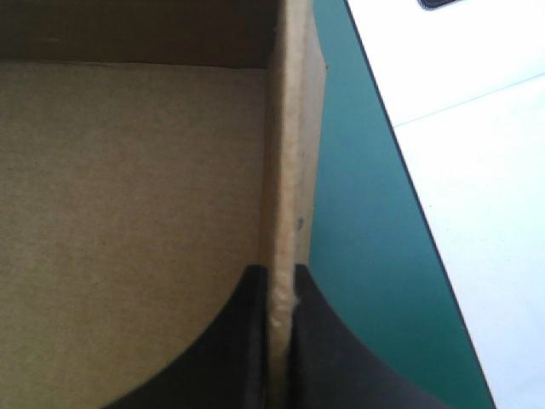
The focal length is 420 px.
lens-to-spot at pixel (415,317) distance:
24.7 centimetres.
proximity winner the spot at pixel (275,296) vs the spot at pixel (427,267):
The spot at pixel (275,296).
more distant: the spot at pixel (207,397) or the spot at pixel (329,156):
The spot at pixel (329,156).
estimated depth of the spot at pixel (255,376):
6.9 centimetres.
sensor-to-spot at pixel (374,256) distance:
24.6 centimetres.
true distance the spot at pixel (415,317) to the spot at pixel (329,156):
10.6 centimetres.
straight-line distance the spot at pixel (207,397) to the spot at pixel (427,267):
21.2 centimetres.
